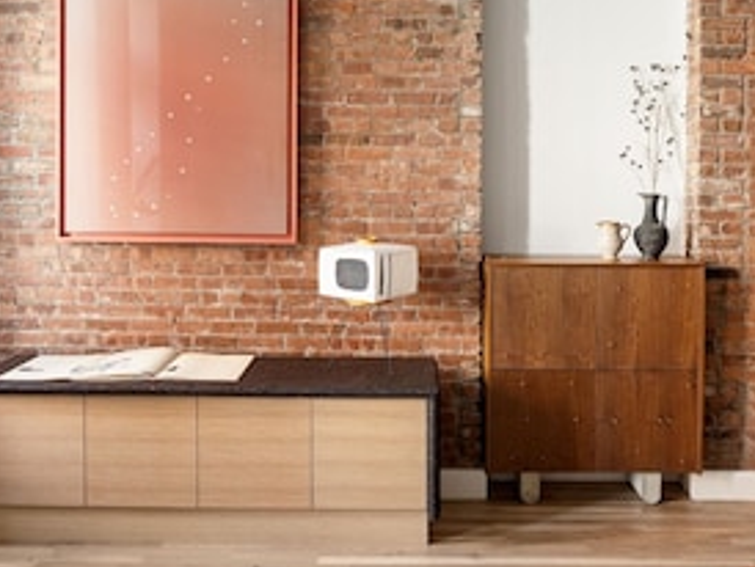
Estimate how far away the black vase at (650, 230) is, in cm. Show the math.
Edge pixels: (650, 192), (650, 260)
Actual size: about 33.3 cm
Apparent size = 260 - 192 = 68 px
Focal length: about 1100 px
Depth = focal length * actual size / apparent size = 1100 * 33.3 / 68 = 538.7 cm
